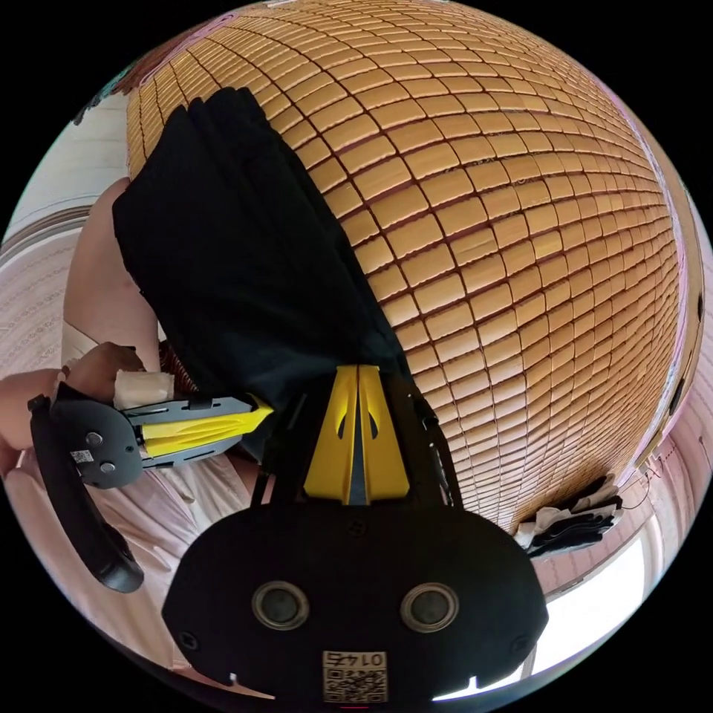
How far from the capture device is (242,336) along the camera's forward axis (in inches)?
6.88

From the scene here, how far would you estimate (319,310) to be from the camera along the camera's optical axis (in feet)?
0.55

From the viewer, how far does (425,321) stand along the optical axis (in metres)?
0.18

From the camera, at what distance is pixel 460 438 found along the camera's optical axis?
0.784 ft

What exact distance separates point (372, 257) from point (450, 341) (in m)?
0.10

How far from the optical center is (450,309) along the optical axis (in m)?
0.17

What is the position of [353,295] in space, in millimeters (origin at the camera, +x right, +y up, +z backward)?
(-4, 55, -160)

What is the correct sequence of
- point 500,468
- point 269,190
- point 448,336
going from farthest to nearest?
point 500,468, point 448,336, point 269,190

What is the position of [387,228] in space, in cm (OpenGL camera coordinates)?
(2.4, 10.9, -14.7)

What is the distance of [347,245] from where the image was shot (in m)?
0.15

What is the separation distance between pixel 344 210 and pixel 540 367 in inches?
10.08

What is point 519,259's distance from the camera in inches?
5.60

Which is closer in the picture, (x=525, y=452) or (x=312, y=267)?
(x=312, y=267)

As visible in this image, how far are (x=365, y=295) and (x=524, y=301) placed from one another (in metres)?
0.15

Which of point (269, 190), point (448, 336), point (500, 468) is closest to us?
point (269, 190)

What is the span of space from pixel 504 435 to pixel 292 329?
0.29 metres

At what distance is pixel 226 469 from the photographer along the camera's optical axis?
13.04 inches

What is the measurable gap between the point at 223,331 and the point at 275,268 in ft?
0.26

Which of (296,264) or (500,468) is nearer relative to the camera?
(296,264)

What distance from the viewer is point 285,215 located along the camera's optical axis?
13.1 centimetres

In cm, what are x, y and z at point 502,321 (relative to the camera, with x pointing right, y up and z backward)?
(13.9, 4.1, -17.1)

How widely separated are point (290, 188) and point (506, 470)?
0.44 meters
